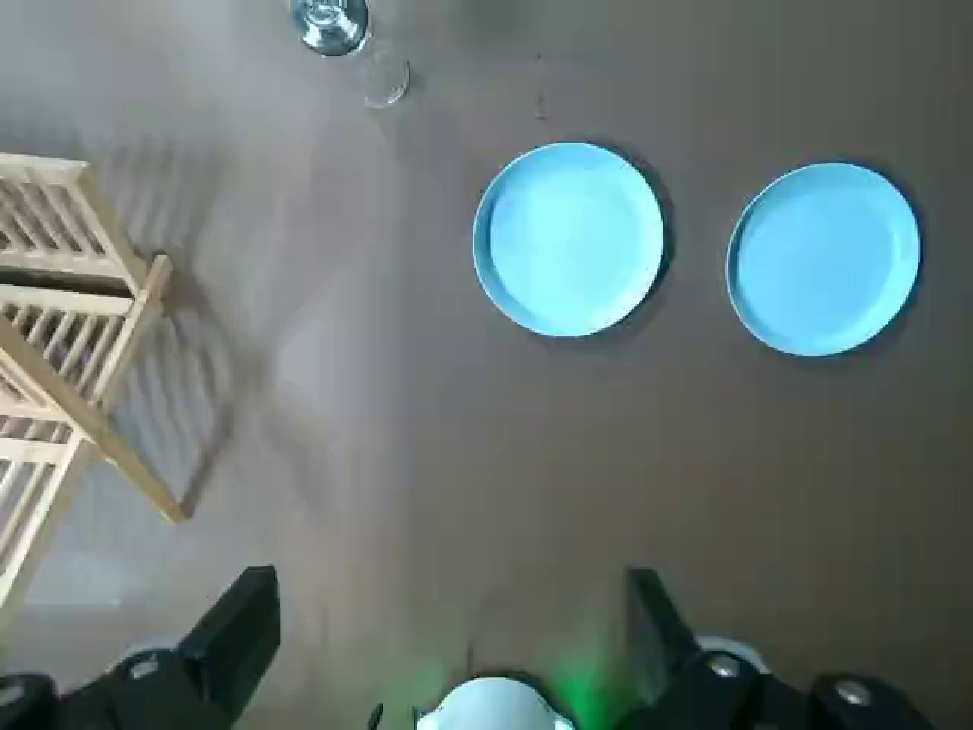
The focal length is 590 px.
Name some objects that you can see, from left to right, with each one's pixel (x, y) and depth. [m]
- wooden dish rack: [76, 300], 0.571 m
- clear glass cup: [345, 31], 0.418 m
- blue plate: [567, 239], 0.592 m
- blue plate: [824, 257], 0.587 m

